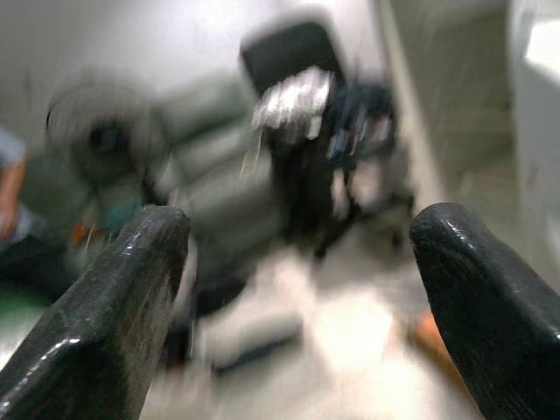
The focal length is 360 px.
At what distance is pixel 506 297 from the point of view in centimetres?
6.3

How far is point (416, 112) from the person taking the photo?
2.563 ft

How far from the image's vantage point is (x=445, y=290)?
0.269 ft

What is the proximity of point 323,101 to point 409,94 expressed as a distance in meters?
0.307

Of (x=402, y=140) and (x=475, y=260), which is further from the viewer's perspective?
(x=402, y=140)

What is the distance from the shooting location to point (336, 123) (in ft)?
3.367

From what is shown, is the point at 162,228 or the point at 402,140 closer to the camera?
the point at 162,228

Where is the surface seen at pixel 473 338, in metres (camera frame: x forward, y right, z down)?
(0.073, 0.041, 0.028)

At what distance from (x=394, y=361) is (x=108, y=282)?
108.7 centimetres

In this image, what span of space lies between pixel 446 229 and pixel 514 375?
3.2cm

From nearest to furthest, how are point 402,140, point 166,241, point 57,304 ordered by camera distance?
1. point 57,304
2. point 166,241
3. point 402,140

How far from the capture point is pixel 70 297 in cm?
6.2

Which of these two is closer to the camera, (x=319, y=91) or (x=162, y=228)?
(x=162, y=228)

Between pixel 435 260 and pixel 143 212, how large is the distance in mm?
74

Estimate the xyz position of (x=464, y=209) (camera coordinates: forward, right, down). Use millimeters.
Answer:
(90, 48, 1)

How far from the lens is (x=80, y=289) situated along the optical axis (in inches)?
2.50

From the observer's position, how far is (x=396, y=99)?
2.553ft

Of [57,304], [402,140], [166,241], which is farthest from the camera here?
[402,140]

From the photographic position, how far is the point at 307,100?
41.20 inches

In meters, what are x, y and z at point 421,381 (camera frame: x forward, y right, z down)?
(0.913, 0.376, 0.460)

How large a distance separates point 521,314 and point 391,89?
81.1 centimetres

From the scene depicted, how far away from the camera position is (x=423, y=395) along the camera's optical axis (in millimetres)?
880
